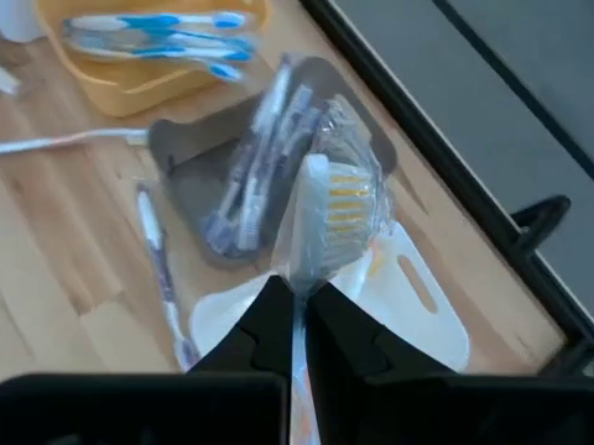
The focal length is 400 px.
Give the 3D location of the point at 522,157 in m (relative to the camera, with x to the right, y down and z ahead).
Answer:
(0.924, -0.268, 1.738)

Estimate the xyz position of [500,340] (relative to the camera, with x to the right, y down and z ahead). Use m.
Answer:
(0.210, 0.123, 0.436)

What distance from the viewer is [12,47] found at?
0.393 meters

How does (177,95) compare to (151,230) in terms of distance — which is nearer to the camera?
(151,230)

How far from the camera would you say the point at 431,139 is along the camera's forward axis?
48.4 cm

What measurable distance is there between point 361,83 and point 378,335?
473 millimetres

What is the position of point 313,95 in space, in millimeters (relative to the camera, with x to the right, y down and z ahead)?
(15, -123, 392)

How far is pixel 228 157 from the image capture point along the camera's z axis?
1.363 feet

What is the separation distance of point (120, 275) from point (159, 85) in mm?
182

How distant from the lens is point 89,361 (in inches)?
12.71

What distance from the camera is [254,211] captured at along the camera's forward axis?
355 mm

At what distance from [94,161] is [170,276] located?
13.8cm

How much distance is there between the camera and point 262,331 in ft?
0.235

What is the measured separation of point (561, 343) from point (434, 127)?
0.891ft

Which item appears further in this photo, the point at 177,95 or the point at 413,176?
the point at 413,176

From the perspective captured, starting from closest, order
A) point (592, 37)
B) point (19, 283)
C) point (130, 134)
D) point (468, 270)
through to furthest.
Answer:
point (19, 283) < point (130, 134) < point (468, 270) < point (592, 37)

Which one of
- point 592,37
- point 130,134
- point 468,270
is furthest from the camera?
point 592,37

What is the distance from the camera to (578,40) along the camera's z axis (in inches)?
81.95

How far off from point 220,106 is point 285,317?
0.396 meters

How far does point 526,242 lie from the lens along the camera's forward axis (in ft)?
1.479

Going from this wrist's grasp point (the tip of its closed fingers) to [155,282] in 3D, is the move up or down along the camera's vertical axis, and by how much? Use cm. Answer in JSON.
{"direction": "down", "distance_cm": 3.6}

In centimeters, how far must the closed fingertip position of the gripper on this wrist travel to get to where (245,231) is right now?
24.4

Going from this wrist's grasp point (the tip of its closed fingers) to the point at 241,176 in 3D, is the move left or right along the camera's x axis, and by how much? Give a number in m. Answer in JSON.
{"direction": "left", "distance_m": 0.052}

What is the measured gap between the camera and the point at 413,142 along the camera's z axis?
492mm

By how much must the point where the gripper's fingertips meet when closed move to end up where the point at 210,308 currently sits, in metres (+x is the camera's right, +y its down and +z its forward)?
(-0.065, 0.045, 0.185)

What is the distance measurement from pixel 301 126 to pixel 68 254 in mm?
246

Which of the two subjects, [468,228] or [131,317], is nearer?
[131,317]
